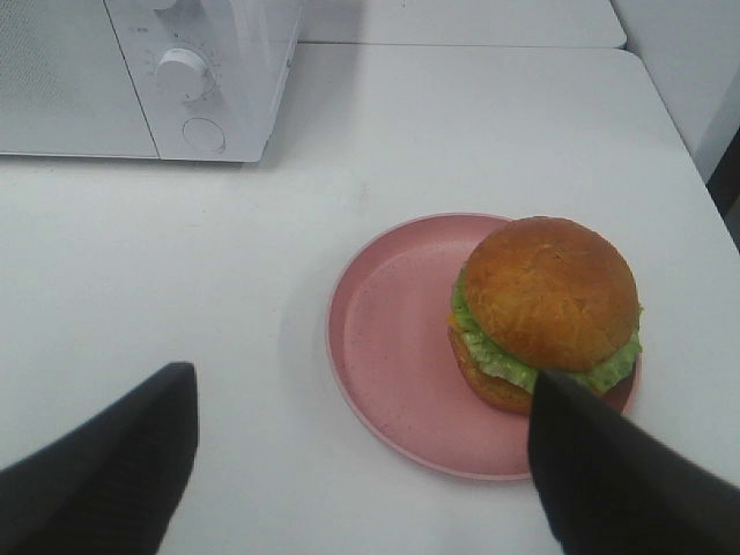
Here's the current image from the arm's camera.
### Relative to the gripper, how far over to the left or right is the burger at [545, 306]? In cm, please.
Right: 10 cm.

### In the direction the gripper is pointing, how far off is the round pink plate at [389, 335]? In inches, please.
10 in.

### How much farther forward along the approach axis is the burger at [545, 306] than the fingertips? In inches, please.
7 in.

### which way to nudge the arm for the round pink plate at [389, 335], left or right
Right.

